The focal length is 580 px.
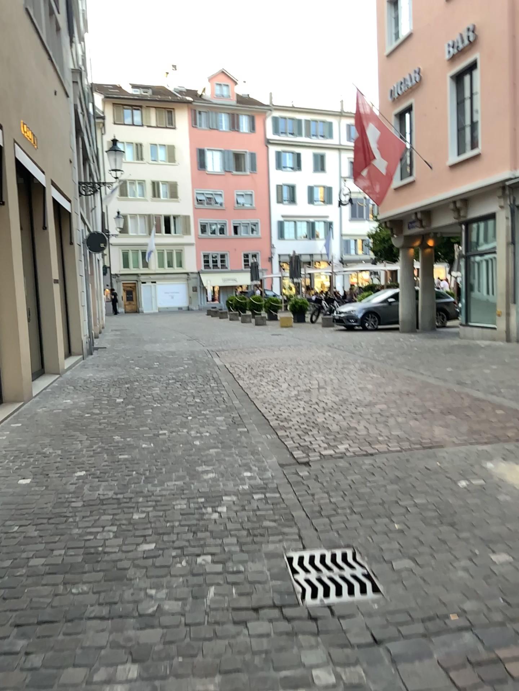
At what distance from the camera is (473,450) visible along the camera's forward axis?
177 inches

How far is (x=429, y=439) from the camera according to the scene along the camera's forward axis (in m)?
4.85

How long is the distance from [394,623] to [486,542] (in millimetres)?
903

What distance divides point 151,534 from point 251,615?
101cm

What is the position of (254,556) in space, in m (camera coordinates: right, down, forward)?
(-0.02, 1.12, 2.95)

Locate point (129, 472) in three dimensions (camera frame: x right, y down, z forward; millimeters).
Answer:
(-967, 1012, 4332)

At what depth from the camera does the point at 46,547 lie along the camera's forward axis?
3.03 meters

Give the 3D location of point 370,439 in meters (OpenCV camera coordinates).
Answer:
(0.96, 0.88, 4.95)

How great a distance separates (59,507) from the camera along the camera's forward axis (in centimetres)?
364

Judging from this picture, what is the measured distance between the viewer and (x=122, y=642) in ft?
7.20

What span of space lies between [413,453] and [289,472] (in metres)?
1.03

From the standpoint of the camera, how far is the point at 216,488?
3.97 m

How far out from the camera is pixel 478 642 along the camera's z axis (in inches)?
84.5

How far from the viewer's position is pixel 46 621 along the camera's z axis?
234cm

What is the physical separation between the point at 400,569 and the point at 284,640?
2.62 ft

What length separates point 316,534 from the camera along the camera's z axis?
3207 mm
